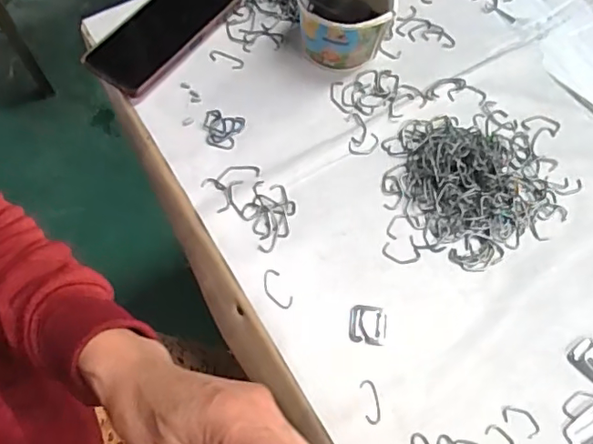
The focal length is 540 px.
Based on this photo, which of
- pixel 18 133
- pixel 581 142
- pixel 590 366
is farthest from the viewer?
pixel 18 133

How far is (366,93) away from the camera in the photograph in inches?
21.77

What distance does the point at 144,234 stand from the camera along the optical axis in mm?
1296

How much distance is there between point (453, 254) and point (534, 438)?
0.161m

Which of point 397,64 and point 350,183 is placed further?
point 397,64

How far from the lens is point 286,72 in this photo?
22.02 inches

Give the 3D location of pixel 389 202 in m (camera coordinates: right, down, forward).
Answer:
(0.087, -0.018, 0.508)

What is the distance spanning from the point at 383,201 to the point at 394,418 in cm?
19.1

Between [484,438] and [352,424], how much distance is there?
10.4cm

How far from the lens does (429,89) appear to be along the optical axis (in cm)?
55.2

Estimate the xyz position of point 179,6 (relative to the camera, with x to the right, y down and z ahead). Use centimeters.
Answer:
(-13.0, -24.0, 60.4)

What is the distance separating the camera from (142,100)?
0.527 m

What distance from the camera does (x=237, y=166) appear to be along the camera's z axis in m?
0.514

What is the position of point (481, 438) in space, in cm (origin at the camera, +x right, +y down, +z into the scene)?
(14.6, 17.2, 43.2)

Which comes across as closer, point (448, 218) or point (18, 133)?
point (448, 218)

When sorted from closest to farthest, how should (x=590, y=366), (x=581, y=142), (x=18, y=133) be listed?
(x=590, y=366) < (x=581, y=142) < (x=18, y=133)

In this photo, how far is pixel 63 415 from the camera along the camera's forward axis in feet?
1.404

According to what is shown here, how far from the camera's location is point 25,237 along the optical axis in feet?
1.160

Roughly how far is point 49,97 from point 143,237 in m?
0.442

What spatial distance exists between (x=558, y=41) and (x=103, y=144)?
3.451ft

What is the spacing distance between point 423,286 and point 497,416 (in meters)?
0.119

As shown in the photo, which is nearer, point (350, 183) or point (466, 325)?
point (466, 325)

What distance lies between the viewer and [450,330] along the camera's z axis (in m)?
0.463
